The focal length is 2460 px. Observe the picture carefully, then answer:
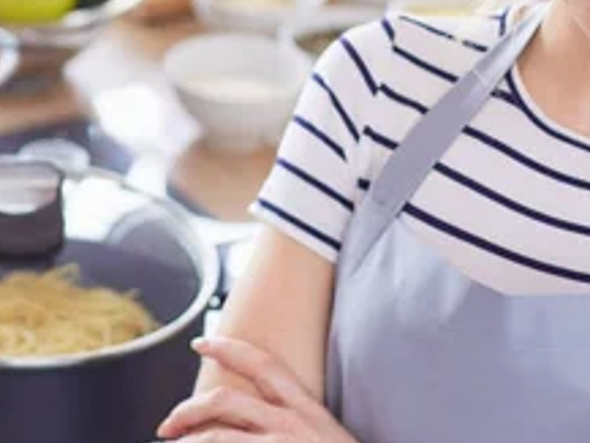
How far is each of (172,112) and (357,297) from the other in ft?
2.39

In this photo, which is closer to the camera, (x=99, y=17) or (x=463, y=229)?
(x=463, y=229)

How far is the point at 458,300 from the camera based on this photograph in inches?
66.5

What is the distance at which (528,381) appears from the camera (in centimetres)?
168

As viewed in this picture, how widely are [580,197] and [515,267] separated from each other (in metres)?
0.07

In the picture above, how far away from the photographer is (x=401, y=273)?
1716mm

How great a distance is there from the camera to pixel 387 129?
1.77m

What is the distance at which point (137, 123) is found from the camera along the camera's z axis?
2402 mm

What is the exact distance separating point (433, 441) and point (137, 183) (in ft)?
1.84

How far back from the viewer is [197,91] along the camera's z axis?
7.62ft

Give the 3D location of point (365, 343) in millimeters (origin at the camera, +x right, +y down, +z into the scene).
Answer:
(49, 86, 1726)

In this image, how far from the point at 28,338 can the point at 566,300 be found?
1.41 feet

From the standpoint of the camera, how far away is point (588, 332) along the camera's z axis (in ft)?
5.47

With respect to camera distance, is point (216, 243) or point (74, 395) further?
point (216, 243)

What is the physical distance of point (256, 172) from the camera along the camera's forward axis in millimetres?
2343

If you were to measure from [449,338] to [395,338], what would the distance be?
40mm

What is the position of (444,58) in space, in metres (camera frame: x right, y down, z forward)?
(0.11, -0.12, 1.79)

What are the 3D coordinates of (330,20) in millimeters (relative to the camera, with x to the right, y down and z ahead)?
(36, -205, 2509)

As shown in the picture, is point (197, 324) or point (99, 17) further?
point (99, 17)

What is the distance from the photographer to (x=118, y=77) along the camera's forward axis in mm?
2481

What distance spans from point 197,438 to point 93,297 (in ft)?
0.83
